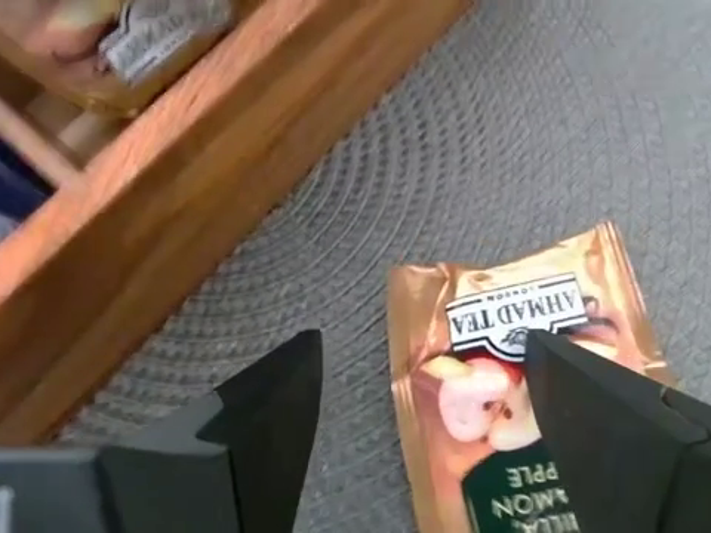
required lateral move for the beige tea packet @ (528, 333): Right
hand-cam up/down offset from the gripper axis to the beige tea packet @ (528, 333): Up: 0.3 inches
